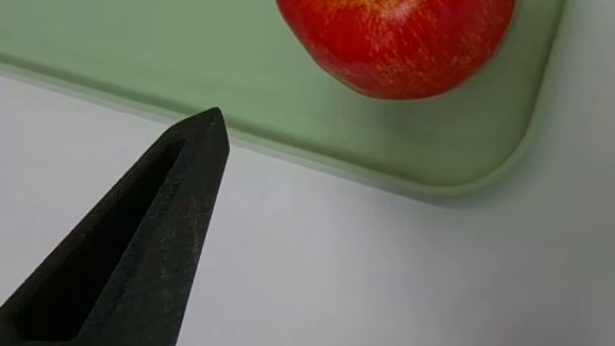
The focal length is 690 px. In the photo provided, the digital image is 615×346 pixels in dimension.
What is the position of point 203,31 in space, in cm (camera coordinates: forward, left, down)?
(31.5, 4.4, -6.2)

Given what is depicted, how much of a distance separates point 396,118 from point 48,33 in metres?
0.19

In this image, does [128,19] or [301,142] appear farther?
[128,19]

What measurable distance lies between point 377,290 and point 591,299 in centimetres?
7.9

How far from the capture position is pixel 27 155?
1.167 feet

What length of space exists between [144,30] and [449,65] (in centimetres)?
17.0

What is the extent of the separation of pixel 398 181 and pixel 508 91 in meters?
0.05

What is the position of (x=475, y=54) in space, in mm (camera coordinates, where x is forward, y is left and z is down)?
(216, -54, -38)

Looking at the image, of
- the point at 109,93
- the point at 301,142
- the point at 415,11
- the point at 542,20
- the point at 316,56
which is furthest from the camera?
the point at 109,93

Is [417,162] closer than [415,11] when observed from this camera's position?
No

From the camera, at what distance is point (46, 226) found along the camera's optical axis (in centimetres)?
34.3

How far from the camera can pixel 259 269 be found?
0.28 meters

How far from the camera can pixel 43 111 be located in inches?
13.99

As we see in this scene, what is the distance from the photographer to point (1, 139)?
14.37 inches

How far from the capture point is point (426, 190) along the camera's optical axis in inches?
9.67

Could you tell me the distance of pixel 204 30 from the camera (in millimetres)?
315

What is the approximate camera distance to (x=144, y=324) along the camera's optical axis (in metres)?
0.09

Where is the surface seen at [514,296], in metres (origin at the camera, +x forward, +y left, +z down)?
(0.235, -0.073, 0.043)

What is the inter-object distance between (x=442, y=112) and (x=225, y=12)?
0.369ft

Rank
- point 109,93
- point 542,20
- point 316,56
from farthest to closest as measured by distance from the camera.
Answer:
1. point 109,93
2. point 542,20
3. point 316,56

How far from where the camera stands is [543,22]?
0.24 meters

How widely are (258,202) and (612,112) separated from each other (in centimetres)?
14.4

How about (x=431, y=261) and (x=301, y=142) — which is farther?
(x=301, y=142)
